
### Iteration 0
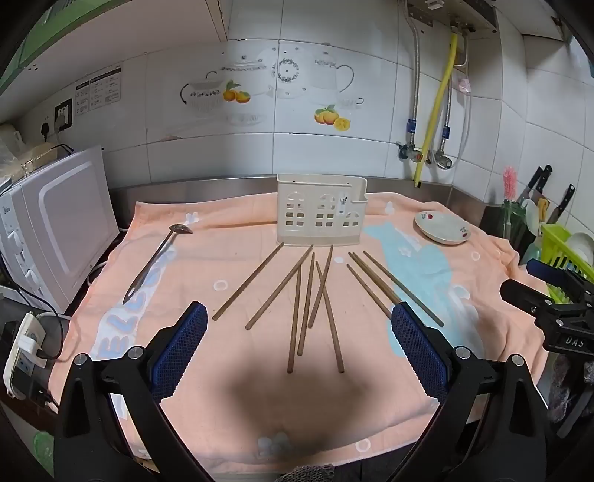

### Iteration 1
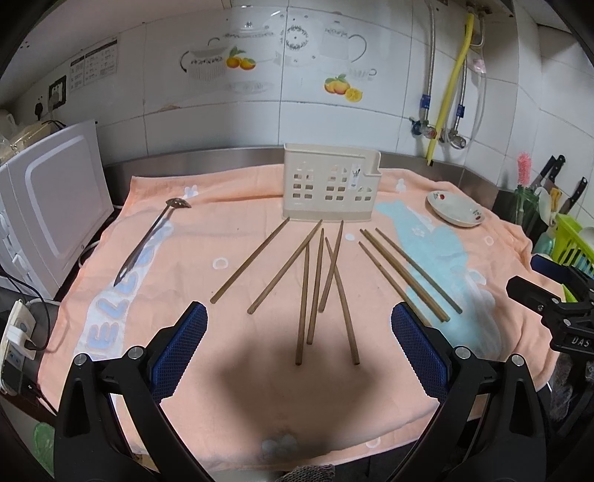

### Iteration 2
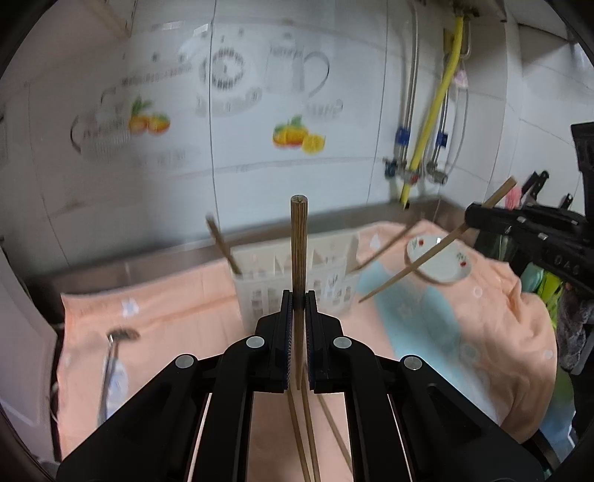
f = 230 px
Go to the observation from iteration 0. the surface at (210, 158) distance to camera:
51.2cm
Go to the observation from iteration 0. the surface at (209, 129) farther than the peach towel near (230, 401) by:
27.2cm
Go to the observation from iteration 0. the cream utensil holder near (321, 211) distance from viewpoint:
46.0cm
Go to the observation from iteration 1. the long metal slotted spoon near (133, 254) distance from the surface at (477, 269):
64.3cm
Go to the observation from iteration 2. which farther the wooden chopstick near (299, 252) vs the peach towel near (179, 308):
the peach towel
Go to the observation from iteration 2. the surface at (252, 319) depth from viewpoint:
31.0cm
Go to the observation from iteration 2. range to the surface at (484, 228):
13.4cm
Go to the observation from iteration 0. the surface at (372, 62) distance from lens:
45.0cm
